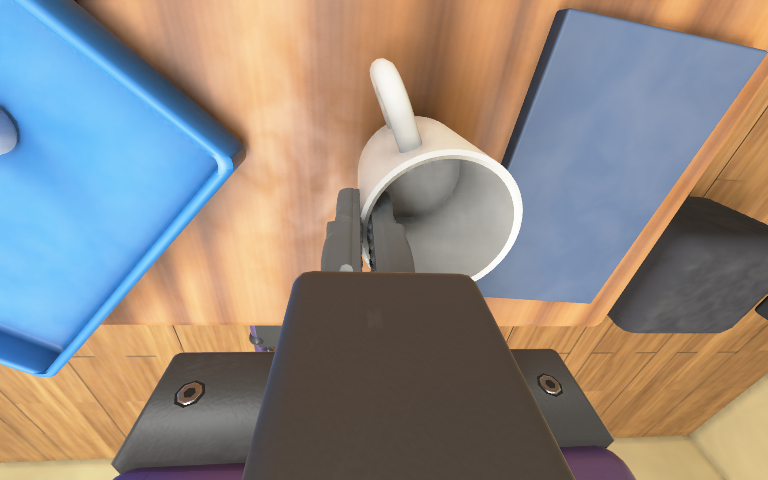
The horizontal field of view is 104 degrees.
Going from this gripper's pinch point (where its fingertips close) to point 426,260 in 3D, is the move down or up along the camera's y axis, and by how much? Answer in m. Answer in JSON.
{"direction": "down", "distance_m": 0.033}

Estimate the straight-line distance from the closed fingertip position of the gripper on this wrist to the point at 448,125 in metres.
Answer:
0.095

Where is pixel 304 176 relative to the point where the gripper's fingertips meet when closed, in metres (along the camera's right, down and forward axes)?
(-0.048, -0.027, 0.060)

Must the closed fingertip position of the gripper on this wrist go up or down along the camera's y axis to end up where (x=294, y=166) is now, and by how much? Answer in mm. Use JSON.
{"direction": "up", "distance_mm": 33}

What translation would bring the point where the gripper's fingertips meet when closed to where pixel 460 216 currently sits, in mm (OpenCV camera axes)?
(62, 5, 35)

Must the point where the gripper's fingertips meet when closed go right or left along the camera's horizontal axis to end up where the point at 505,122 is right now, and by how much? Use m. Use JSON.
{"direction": "right", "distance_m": 0.098}

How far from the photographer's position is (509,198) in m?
0.145

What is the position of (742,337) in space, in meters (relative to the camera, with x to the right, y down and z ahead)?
(1.976, 0.538, 1.671)

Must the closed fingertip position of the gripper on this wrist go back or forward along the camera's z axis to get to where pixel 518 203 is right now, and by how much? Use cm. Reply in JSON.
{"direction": "back", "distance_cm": 2.6}

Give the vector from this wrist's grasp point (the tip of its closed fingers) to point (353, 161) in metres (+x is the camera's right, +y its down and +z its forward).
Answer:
(-0.011, -0.037, 0.056)

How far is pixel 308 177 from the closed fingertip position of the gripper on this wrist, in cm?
8.0

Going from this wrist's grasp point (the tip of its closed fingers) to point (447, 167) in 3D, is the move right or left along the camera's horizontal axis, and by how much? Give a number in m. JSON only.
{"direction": "right", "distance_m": 0.056}

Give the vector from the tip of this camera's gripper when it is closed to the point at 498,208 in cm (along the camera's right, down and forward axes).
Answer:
(7.3, 0.4, -0.5)

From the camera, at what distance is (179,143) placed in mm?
200

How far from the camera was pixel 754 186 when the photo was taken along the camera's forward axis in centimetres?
114.1

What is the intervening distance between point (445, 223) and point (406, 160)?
0.303 feet

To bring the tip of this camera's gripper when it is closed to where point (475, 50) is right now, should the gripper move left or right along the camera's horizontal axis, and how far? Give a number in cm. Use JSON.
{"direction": "right", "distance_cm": 6.9}

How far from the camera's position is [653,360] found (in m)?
1.732

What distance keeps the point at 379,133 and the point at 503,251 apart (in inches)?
4.00

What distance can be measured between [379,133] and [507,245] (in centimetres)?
10.1
